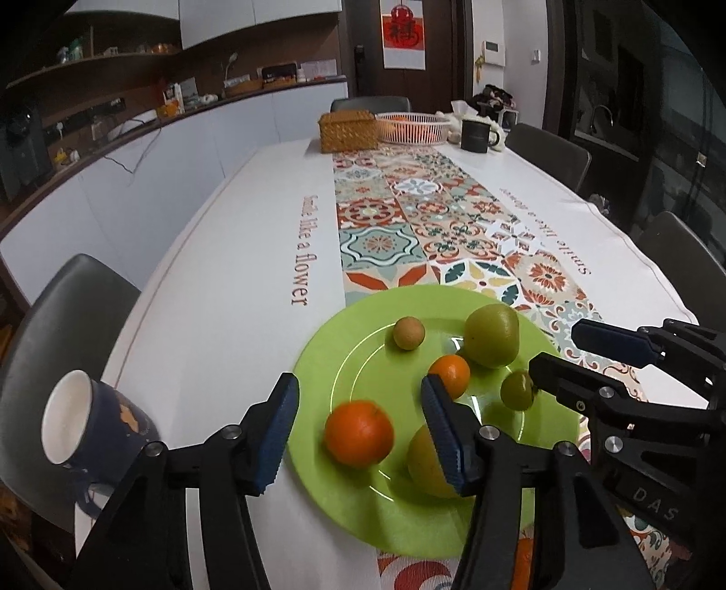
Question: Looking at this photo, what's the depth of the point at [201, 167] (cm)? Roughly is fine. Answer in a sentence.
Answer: The point at [201, 167] lies at roughly 127 cm from the camera.

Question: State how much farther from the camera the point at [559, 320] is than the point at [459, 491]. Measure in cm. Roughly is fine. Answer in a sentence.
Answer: With the point at [459, 491] set to zero depth, the point at [559, 320] sits at 18 cm.

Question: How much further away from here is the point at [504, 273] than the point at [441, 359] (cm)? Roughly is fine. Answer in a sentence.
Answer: The front-to-back separation from the point at [441, 359] back to the point at [504, 273] is 11 cm.

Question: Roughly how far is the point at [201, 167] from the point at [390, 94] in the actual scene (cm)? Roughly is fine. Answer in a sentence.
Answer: The vector from the point at [201, 167] to the point at [390, 94] has a length of 153 cm.

